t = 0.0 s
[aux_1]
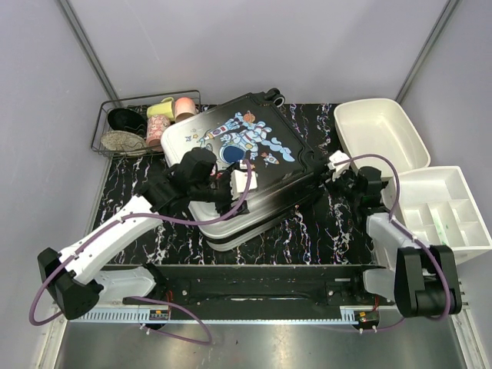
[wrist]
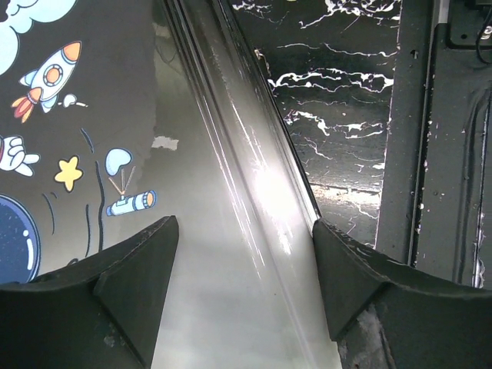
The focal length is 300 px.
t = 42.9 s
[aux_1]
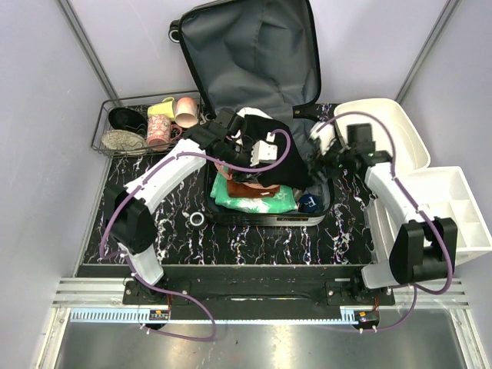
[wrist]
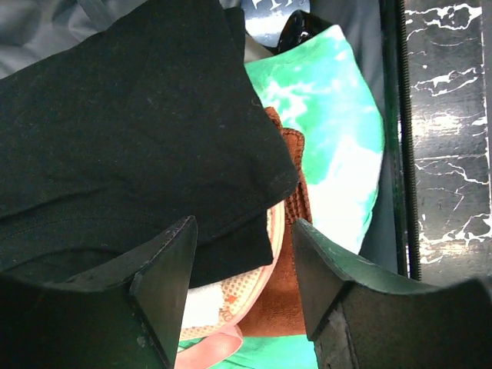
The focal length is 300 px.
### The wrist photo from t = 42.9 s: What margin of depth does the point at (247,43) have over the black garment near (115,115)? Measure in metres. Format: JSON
{"estimate_m": 0.077}

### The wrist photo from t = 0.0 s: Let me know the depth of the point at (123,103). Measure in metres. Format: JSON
{"estimate_m": 0.167}

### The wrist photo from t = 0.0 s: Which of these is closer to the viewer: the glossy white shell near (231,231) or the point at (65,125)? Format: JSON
{"estimate": "glossy white shell near (231,231)"}

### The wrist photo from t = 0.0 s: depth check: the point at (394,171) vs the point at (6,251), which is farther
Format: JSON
{"estimate": "point at (394,171)"}

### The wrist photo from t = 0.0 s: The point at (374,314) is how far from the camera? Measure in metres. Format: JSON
{"estimate_m": 0.077}

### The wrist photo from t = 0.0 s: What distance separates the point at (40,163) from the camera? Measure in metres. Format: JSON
{"estimate_m": 0.174}

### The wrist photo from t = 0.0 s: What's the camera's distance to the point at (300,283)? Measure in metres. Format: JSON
{"estimate_m": 0.135}

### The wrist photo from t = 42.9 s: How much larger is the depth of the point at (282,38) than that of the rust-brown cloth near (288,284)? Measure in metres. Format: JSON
{"estimate_m": 0.051}

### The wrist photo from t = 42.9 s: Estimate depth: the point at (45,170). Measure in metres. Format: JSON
{"estimate_m": 0.188}

